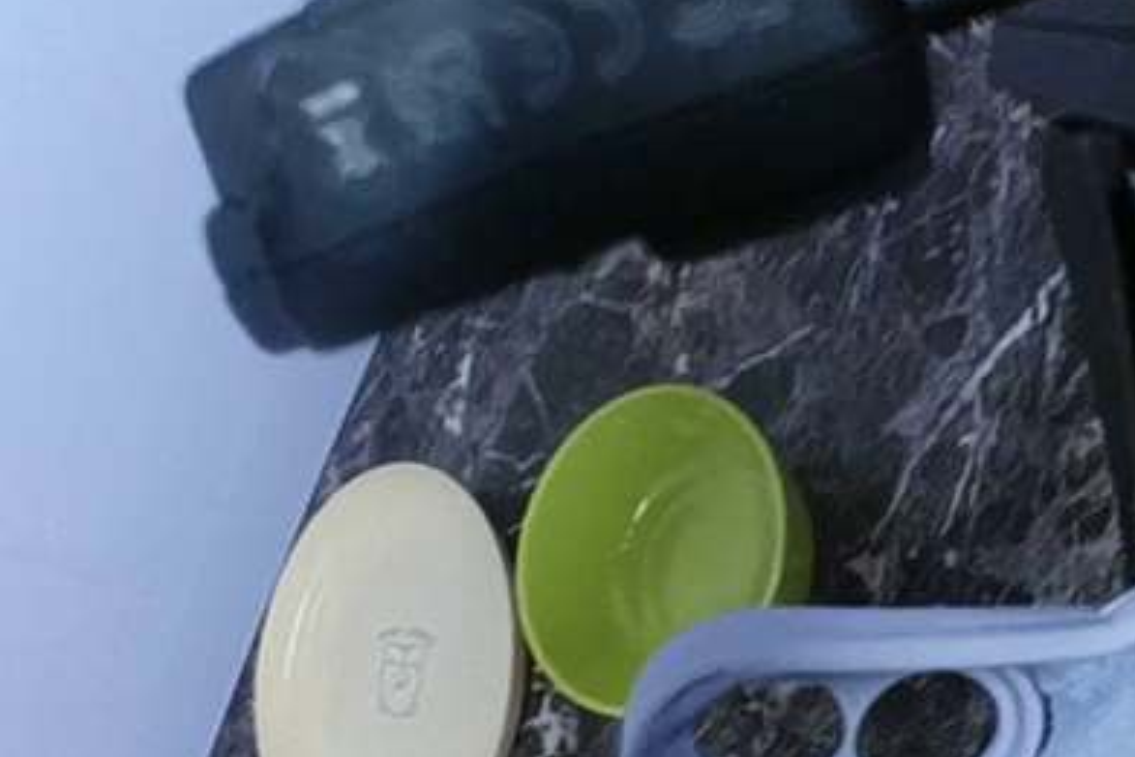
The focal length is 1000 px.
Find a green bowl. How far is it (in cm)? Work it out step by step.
Position in the image: (663, 520)
Endpoints: (520, 617), (774, 459)
Size in pixels = √((774 - 520)² + (617 - 459)²) = 299 px
Physical size ≈ 10.6 cm
Distance from the camera = focal length × physical size / size in pixels = 1000 × 10.6 / 299 = 35.5 cm
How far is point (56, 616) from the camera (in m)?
0.504
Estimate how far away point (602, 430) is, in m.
0.359
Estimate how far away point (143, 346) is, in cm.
50.8
